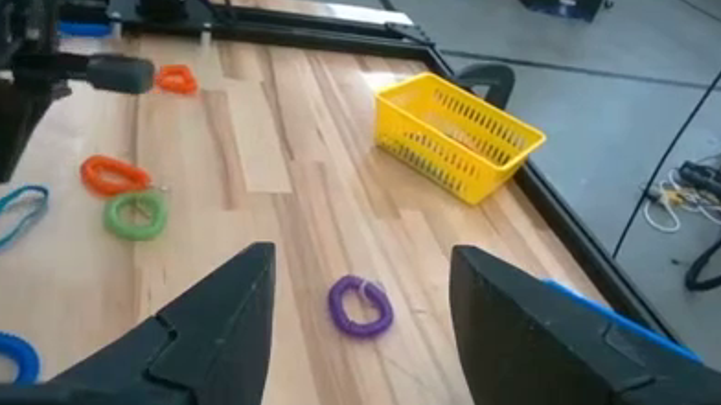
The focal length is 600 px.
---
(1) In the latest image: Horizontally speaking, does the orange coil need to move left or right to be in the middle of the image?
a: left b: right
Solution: b
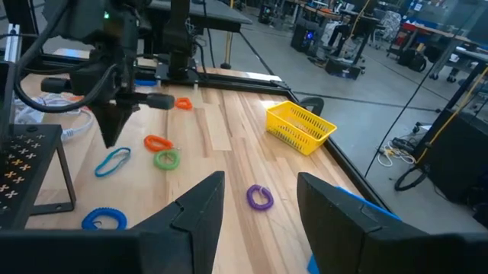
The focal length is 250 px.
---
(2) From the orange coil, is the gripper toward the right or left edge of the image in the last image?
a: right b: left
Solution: a
